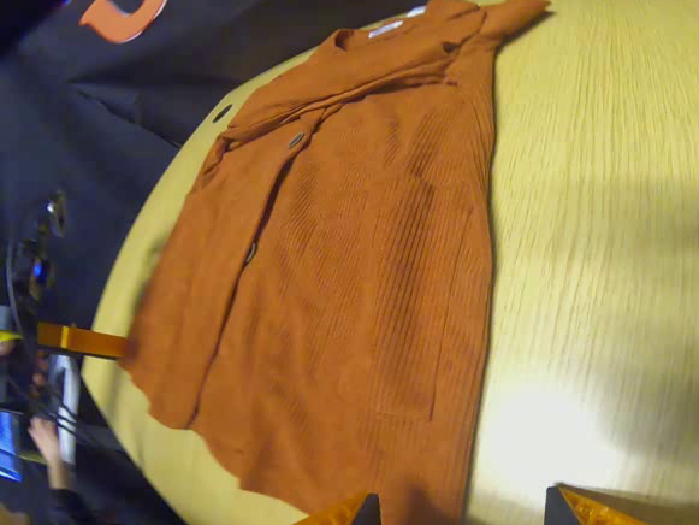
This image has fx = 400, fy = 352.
### I'd like the distance from the camera to point (436, 438). Use cm.
~14.4 centimeters.

### Tell me how far into the scene point (681, 258) sits, measured from the camera. Use cm.
~12.1 centimeters.

### Along the viewing direction, how far away is point (398, 184)? Use cm.
~23.3 centimeters.

### Please tell me the depth of point (341, 464) as seen from the camera. Use cm.
~16.4 centimeters.

### Quick one: how much further out is point (157, 220) than point (351, 366)? Use cm.
~47.1 centimeters.

### What is the distance between point (341, 464) and point (247, 467), measured point to point? Use cm.
~6.6 centimeters.

### What's the camera's distance to point (247, 467)? Use cm.
~18.9 centimeters.

